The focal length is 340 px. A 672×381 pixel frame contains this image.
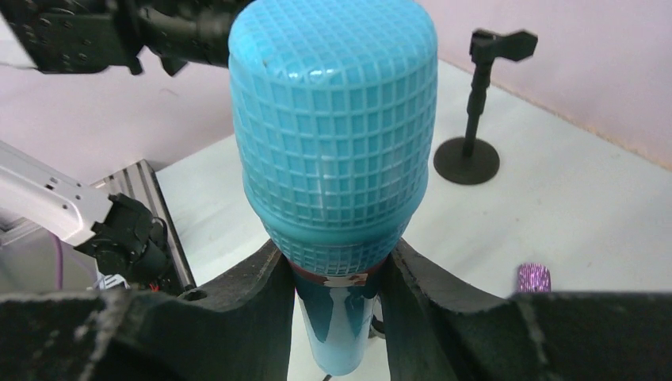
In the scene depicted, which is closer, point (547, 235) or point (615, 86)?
point (547, 235)

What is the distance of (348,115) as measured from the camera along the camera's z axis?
61 millimetres

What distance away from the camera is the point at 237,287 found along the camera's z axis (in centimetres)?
7.9

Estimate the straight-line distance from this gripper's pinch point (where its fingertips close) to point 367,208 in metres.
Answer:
0.076

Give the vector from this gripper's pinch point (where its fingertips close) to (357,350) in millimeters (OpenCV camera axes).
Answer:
(10, 61, 18)

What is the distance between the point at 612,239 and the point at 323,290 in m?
0.528

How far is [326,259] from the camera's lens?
0.090 metres

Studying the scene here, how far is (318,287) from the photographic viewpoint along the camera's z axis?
0.109 metres

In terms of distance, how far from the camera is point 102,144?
682 mm

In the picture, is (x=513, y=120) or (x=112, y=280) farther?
(x=513, y=120)

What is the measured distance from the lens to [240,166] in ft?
2.256

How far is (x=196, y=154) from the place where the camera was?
73.4 centimetres

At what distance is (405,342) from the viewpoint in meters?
0.088

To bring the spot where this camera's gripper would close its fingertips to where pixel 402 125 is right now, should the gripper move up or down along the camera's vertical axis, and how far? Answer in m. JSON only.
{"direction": "up", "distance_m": 0.030}

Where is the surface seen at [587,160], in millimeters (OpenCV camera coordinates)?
(416, -52, 565)

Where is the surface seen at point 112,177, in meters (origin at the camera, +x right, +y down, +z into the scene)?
(-0.485, -0.031, 0.724)

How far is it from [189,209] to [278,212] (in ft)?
2.006

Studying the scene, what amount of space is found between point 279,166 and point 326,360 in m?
0.139

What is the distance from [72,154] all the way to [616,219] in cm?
94.8

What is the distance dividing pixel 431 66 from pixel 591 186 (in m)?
0.601

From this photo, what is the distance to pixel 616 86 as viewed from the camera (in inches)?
22.04

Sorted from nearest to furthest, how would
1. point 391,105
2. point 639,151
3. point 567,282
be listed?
point 391,105
point 567,282
point 639,151

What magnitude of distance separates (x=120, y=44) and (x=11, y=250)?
63.6 centimetres

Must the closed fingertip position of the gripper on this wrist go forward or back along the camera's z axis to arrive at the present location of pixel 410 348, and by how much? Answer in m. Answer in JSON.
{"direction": "back", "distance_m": 0.068}

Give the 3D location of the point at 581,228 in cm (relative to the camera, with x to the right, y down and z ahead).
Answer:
(35.1, 5.2, 48.8)

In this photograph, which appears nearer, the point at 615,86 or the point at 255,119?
the point at 255,119

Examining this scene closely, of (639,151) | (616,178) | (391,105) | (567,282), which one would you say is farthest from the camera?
(639,151)
